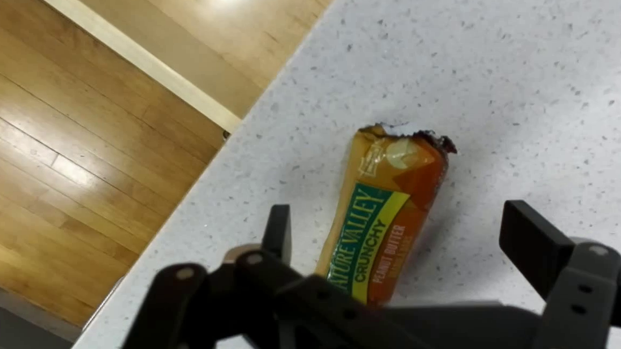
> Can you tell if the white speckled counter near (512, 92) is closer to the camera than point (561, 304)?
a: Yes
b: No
b
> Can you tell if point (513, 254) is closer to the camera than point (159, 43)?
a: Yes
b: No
a
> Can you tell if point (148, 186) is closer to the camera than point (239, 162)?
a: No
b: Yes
a
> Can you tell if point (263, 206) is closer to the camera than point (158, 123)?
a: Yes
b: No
a
